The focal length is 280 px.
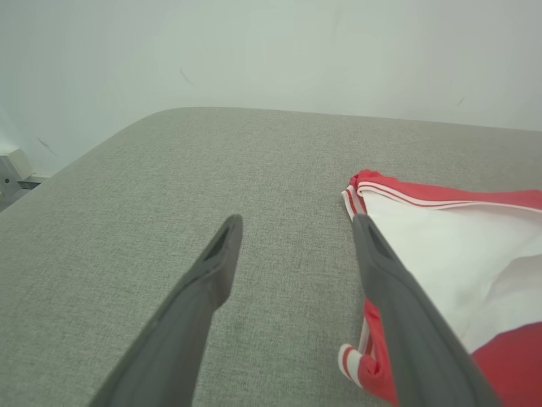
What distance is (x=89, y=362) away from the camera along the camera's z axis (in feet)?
0.533

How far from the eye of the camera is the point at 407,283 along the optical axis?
0.073 meters

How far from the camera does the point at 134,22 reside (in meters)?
0.579

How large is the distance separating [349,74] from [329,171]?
1.204 feet

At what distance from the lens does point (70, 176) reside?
1.072ft

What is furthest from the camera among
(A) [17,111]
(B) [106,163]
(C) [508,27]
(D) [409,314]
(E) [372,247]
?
(A) [17,111]

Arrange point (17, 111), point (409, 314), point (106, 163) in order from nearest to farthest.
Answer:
point (409, 314), point (106, 163), point (17, 111)

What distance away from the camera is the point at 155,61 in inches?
24.26

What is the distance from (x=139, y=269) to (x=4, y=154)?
90.0 cm

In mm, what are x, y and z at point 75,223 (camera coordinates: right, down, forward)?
(-174, 18, 255)

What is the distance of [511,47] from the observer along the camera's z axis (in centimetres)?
46.5

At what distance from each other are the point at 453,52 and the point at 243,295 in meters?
0.591

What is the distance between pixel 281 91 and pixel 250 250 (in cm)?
47.6

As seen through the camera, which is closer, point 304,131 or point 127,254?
point 127,254

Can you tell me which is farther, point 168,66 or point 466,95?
point 168,66

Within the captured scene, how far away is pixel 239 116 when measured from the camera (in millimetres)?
444

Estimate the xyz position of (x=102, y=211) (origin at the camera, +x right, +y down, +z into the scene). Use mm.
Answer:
(-156, 7, 266)

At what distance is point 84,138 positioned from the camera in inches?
30.19

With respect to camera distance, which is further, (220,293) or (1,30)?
(1,30)

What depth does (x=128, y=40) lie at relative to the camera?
0.602m

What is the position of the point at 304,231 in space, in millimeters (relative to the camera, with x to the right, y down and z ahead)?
(28, 23, 223)

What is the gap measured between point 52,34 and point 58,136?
26.3 centimetres

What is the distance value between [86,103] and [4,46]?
21.7 cm
